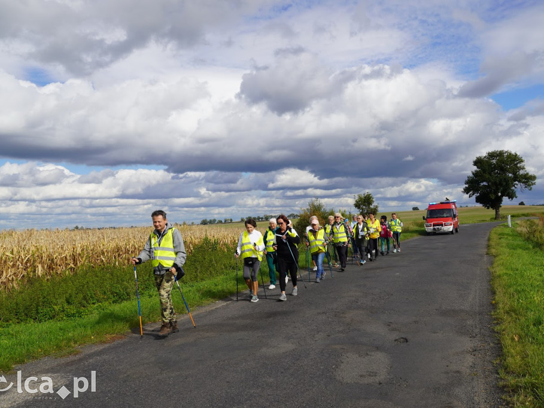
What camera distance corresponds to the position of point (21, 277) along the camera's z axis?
1387cm

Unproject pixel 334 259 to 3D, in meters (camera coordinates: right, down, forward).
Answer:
(2.73, 2.44, 20.05)

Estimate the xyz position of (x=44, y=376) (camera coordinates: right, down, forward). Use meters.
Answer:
(-2.98, 2.27, 6.10)

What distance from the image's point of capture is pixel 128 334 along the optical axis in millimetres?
8274

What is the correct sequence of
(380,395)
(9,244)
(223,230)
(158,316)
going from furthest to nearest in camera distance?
1. (223,230)
2. (9,244)
3. (158,316)
4. (380,395)

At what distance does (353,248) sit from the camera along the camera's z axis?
19895 mm

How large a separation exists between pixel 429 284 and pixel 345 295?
8.88 feet

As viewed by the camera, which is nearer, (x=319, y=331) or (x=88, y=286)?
(x=319, y=331)

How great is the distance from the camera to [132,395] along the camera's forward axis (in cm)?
520

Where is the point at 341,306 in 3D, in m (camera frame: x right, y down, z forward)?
(1.49, 2.19, 9.90)

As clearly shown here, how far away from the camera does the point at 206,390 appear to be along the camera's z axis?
524cm

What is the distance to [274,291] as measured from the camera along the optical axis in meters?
12.7

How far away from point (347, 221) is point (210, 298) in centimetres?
890

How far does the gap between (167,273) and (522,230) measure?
3057 cm

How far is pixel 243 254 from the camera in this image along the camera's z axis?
1103 cm

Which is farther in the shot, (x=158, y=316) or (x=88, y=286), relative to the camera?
(x=88, y=286)

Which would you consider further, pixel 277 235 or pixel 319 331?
pixel 277 235

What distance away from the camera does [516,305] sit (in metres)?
8.86

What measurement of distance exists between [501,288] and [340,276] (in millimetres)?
5228

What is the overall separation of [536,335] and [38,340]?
26.1 feet

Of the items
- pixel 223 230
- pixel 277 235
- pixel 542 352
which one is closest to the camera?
pixel 542 352

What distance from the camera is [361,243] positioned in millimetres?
18597

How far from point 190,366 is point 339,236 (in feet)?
34.9
